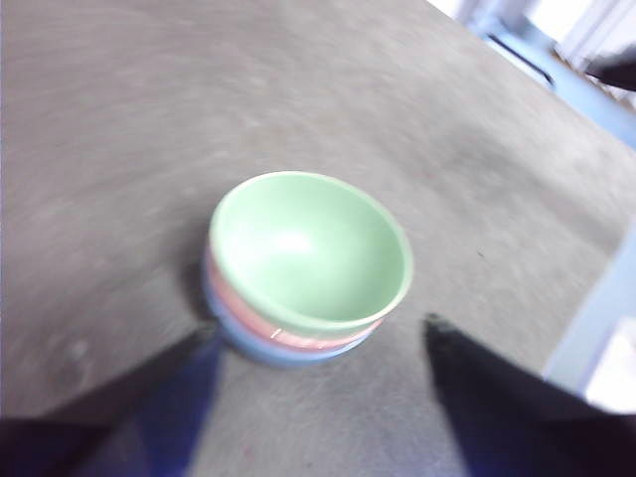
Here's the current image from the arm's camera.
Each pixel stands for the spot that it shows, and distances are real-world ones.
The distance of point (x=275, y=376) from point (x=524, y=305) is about 306 mm.
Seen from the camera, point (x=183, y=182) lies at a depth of 490 mm.
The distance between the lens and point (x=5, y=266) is 379 mm.
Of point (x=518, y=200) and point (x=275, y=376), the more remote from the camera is point (x=518, y=200).
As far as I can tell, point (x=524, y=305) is 521 mm from the camera.
